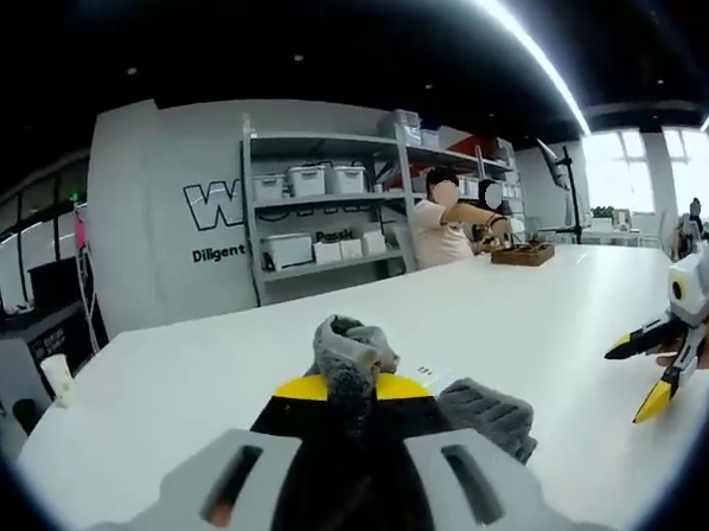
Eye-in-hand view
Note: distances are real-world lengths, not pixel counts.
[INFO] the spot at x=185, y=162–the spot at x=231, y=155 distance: 0.50 meters
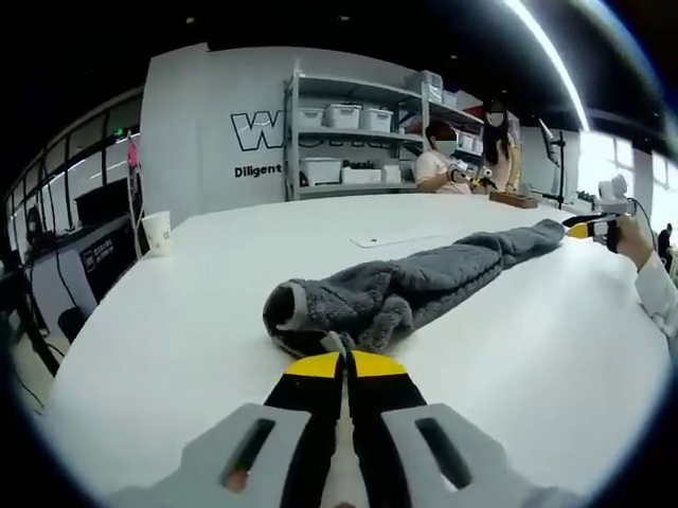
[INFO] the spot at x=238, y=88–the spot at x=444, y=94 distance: 2.60 meters
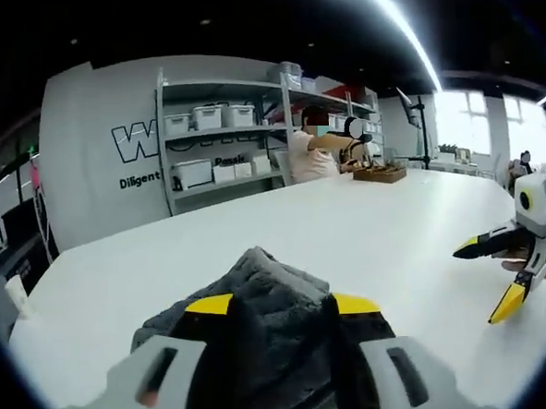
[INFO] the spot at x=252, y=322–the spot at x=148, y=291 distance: 0.29 meters
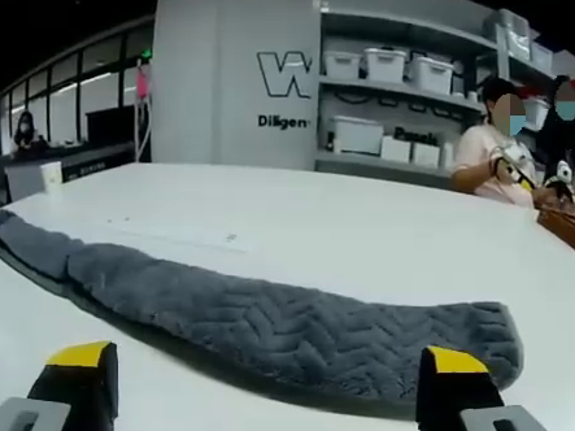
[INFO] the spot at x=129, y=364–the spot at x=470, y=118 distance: 2.99 meters
